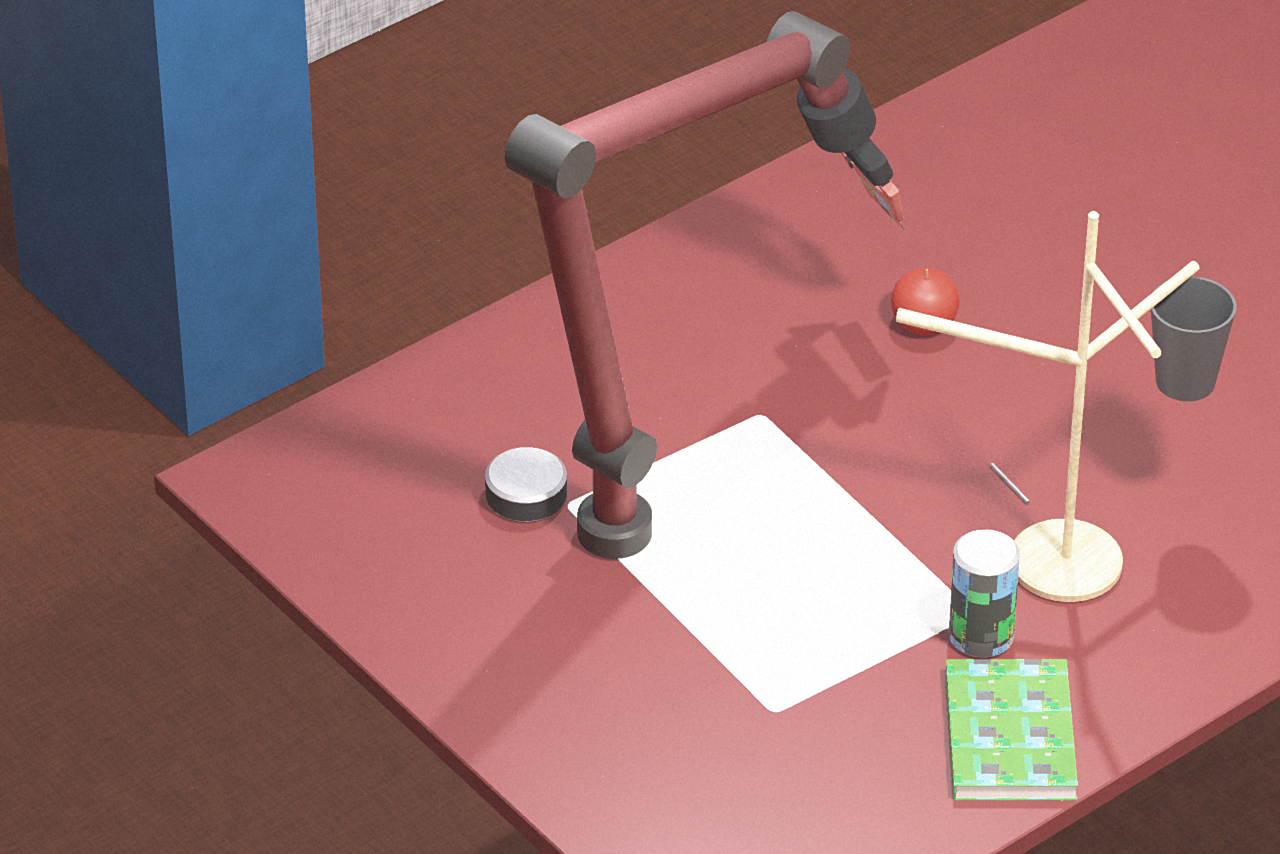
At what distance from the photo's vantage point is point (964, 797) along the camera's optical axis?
4.847m

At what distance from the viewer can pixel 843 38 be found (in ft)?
16.579

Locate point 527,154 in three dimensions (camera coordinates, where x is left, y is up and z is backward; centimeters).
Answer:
(10.6, 25.7, -467.6)

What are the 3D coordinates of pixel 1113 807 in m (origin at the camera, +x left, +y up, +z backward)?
(-0.569, -0.457, -5.958)

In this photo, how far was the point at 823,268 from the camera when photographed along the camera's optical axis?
5448mm

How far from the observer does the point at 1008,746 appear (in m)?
4.873

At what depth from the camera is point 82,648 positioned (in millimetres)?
6160

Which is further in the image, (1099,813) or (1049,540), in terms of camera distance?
(1099,813)

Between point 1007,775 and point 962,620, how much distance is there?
19.3cm

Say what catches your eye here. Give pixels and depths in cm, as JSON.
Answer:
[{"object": "can", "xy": [984, 593], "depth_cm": 492.8}]

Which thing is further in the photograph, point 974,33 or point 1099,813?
point 974,33

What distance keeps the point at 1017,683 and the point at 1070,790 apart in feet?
0.481

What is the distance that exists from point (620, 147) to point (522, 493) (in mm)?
505

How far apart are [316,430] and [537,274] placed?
58.20 inches

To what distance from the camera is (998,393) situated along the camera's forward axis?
5.294 m

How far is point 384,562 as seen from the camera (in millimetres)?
5098

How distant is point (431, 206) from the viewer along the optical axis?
680.6cm

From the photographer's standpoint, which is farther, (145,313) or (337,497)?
(145,313)
